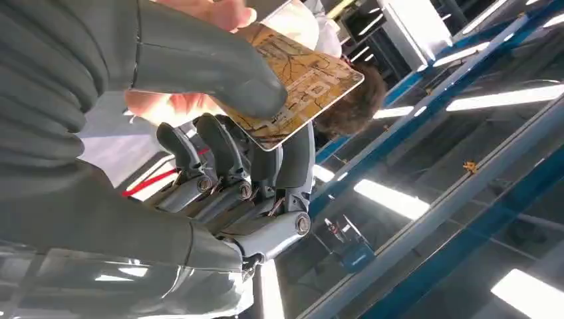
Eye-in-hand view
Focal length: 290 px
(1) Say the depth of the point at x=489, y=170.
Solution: It's roughly 1.95 m from the lens.
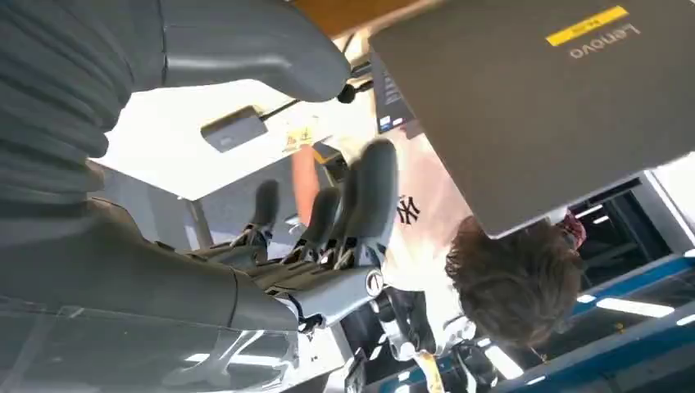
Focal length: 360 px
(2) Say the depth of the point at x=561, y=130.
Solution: It's roughly 0.28 m from the lens.
